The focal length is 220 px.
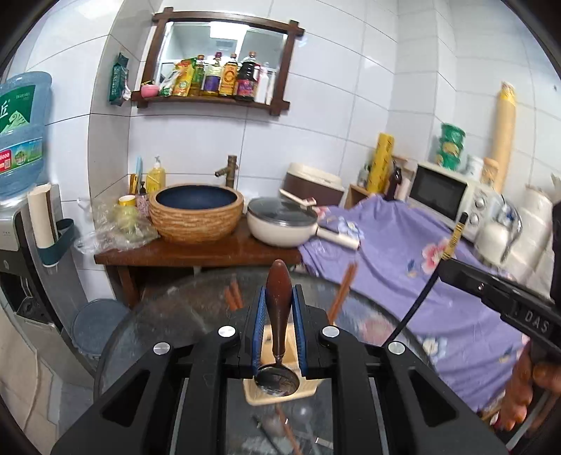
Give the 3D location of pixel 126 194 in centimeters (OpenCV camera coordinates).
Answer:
(-76.2, -20.4, 85.2)

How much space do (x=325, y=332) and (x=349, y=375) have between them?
0.92 inches

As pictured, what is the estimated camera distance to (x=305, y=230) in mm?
787

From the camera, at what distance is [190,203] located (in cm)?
90.8

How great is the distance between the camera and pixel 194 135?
0.90 meters

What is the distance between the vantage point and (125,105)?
2.106 feet

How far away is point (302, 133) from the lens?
1.05 metres

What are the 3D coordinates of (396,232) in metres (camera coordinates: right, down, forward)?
(0.542, -0.012, 0.900)

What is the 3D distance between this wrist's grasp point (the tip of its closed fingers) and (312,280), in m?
0.57

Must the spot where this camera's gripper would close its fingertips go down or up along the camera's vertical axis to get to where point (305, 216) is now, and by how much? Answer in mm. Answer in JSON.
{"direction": "up", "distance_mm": 109}

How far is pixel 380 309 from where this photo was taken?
581mm

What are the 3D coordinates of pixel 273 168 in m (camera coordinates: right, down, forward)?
(-0.036, -0.355, 1.102)

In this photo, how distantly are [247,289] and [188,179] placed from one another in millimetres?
693

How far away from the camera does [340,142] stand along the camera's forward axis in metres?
1.14

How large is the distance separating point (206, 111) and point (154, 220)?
22.77 inches

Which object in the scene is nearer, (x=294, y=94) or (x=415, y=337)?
(x=415, y=337)

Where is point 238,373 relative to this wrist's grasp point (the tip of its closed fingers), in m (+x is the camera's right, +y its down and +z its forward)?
(-0.015, 0.016, -0.065)

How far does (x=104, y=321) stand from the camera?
22.75 inches

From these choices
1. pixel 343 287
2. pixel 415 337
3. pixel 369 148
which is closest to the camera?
pixel 343 287

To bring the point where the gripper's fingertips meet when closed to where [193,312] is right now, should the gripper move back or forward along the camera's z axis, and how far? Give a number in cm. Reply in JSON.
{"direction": "forward", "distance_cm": 34.3}

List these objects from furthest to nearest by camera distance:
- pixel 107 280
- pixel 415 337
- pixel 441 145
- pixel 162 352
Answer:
pixel 441 145, pixel 107 280, pixel 415 337, pixel 162 352

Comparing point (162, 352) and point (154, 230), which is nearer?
point (162, 352)

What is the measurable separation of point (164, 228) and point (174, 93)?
59.5cm

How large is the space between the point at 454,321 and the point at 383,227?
565 mm

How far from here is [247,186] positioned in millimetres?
1101

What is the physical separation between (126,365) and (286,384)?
404mm

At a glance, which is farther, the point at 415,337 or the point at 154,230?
the point at 154,230
